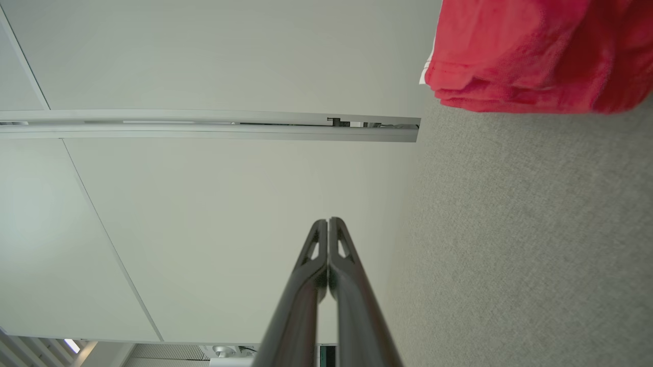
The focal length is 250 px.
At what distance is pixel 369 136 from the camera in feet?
2.238

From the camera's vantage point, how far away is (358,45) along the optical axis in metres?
0.586

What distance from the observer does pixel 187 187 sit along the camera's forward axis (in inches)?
29.49

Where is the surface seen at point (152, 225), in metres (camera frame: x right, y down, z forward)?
(-0.563, 0.071, 0.804)

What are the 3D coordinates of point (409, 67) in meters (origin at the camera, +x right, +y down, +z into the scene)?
(0.200, -0.328, 0.600)

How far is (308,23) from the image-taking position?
0.572 m

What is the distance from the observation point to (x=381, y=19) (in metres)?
0.559

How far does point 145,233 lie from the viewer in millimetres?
815

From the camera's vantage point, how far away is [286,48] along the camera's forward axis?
59.8cm

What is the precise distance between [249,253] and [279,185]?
275 mm

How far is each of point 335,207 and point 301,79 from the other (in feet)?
1.205

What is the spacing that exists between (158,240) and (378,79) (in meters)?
0.841

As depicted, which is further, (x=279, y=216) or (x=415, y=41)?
(x=279, y=216)

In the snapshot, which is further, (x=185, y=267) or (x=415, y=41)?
(x=185, y=267)

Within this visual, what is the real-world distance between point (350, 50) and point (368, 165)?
293 millimetres

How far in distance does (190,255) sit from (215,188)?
279mm

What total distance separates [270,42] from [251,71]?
0.265ft

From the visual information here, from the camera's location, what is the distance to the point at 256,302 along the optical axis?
3.095 feet

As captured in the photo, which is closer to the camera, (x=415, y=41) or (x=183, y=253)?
(x=415, y=41)

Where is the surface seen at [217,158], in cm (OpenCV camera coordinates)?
(-31.1, -13.0, 71.5)

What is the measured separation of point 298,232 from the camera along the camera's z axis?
81.8 cm
